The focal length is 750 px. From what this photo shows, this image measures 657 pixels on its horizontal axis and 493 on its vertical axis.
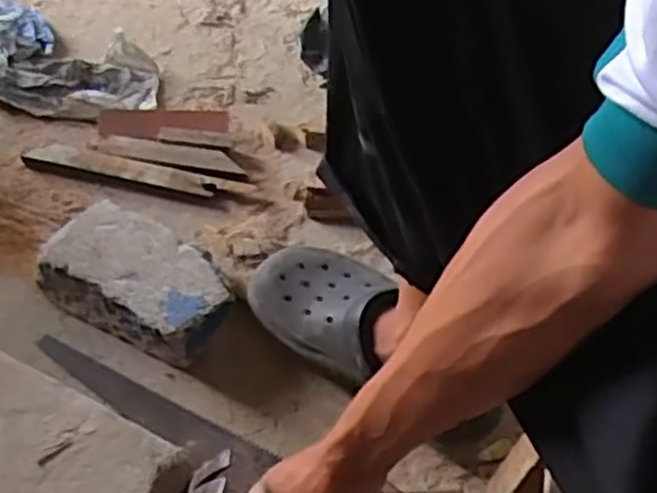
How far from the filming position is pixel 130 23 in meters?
1.13

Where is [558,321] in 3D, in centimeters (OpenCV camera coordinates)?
(12.0, 3.8, 40.5)

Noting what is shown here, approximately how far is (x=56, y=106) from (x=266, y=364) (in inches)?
19.17

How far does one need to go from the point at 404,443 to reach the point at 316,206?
1.412ft

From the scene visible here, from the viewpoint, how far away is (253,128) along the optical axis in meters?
1.01

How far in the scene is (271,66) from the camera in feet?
3.56

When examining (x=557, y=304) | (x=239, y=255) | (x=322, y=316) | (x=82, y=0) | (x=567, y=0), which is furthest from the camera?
(x=82, y=0)

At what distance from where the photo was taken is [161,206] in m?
0.92

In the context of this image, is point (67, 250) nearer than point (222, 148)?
Yes

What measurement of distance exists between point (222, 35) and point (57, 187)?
0.36 m

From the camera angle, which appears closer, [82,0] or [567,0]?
[567,0]

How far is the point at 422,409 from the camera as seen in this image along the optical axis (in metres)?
0.48

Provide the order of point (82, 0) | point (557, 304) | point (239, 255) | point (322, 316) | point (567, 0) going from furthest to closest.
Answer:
point (82, 0) → point (239, 255) → point (322, 316) → point (567, 0) → point (557, 304)

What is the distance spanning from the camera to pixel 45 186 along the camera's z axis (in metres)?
0.93

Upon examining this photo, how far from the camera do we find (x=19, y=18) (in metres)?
1.09

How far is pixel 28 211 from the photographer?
0.91 metres

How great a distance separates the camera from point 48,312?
829 mm

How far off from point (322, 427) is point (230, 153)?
0.37m

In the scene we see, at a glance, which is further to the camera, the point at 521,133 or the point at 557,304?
the point at 521,133

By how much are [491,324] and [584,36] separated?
0.647 ft

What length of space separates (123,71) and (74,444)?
56.4 cm

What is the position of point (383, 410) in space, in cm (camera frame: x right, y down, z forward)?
(3.4, 10.4, 49.6)

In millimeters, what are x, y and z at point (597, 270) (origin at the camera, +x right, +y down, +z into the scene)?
(131, 11, 378)
